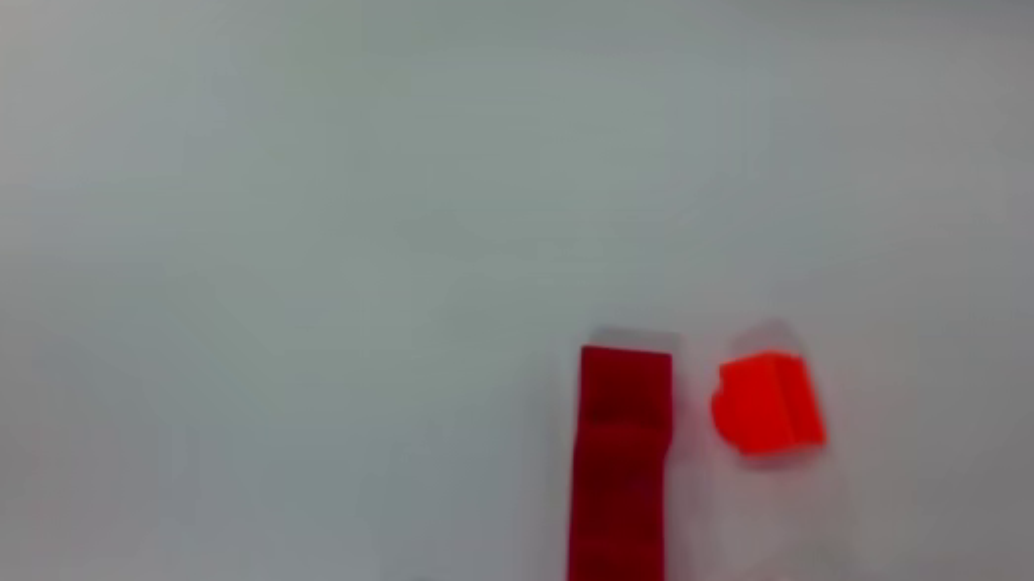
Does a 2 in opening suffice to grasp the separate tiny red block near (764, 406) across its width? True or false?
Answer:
True.
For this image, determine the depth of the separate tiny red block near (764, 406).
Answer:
7.6 in.
